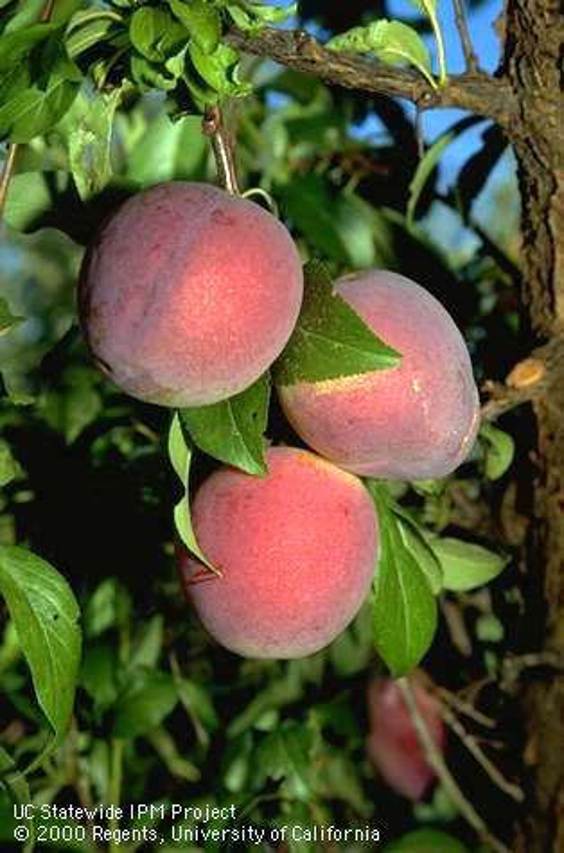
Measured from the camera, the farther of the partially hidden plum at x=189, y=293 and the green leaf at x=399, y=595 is the green leaf.
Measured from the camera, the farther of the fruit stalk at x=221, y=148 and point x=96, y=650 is point x=96, y=650.
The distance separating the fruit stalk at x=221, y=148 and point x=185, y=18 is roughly 4cm.
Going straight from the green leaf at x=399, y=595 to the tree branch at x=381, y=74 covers 15cm.
